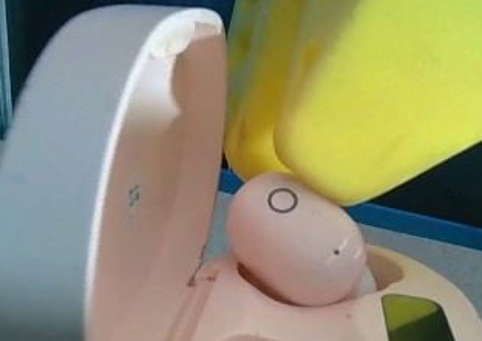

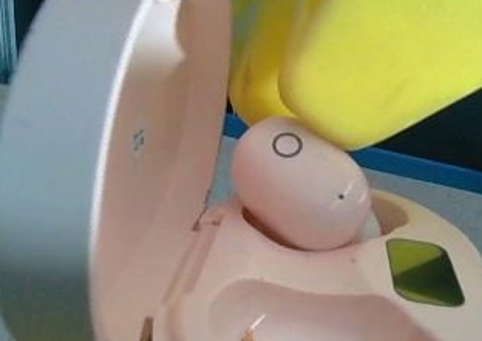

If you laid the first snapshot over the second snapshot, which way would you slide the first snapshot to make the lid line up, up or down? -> up
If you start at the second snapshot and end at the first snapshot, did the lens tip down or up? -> up
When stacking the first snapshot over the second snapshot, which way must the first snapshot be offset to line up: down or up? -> up
